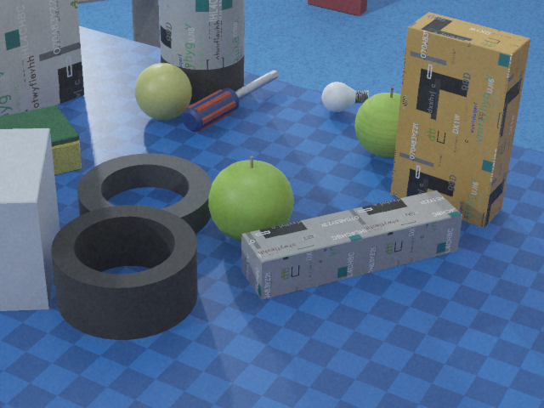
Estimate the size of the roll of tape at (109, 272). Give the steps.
Physical span ≈ 10.5 cm
Opposite edges: (54, 273), (197, 271)
Span in pixels = sqrt((197 - 54)^2 + (273 - 271)^2) = 143 px
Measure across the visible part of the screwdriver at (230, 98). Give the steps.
Physical span ≈ 2.4 cm
Opposite edges: (225, 88), (236, 109)
Span in pixels = sqrt((236 - 225)^2 + (109 - 88)^2) = 24 px
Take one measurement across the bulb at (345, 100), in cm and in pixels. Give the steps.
Physical span ≈ 2.4 cm
Opposite edges: (345, 85), (345, 109)
Span in pixels = 109 - 85 = 24 px
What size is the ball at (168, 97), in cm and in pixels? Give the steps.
Physical span ≈ 5.6 cm
Opposite edges: (143, 71), (183, 112)
Span in pixels = sqrt((183 - 143)^2 + (112 - 71)^2) = 57 px
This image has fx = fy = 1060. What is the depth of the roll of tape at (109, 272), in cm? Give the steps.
Depth = focal length * physical span / span in pixels = 1060 * 10.5 / 143 = 77.8 cm
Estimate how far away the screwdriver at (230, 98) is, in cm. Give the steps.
Depth = focal length * physical span / span in pixels = 1060 * 2.4 / 24 = 106.0 cm
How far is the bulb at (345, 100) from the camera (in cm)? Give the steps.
Depth = focal length * physical span / span in pixels = 1060 * 2.4 / 24 = 106.0 cm
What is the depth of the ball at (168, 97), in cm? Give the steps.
Depth = focal length * physical span / span in pixels = 1060 * 5.6 / 57 = 104.1 cm
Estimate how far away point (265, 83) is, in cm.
111.3
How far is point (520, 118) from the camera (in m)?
2.780
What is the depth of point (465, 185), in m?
0.904
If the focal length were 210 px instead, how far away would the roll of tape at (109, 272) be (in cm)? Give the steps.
Depth = focal length * physical span / span in pixels = 210 * 10.5 / 143 = 15.4 cm
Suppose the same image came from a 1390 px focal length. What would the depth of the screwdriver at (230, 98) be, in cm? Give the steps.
Depth = focal length * physical span / span in pixels = 1390 * 2.4 / 24 = 139.0 cm
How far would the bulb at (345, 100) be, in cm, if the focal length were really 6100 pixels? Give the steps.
Depth = focal length * physical span / span in pixels = 6100 * 2.4 / 24 = 610.0 cm
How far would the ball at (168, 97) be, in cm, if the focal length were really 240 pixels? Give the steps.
Depth = focal length * physical span / span in pixels = 240 * 5.6 / 57 = 23.6 cm
